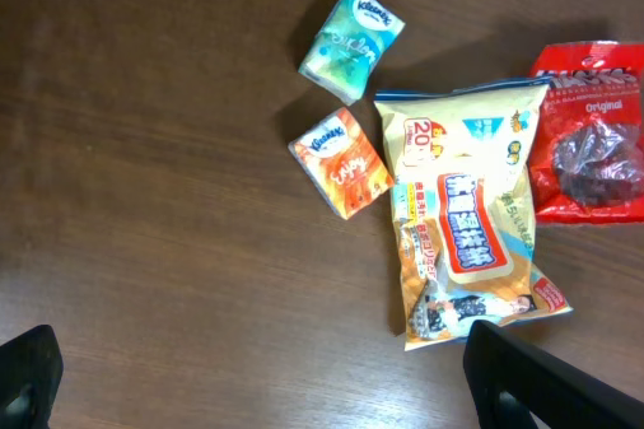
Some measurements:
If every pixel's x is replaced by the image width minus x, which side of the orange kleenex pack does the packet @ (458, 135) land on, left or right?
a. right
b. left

b

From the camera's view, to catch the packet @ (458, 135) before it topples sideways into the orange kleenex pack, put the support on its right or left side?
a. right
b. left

b

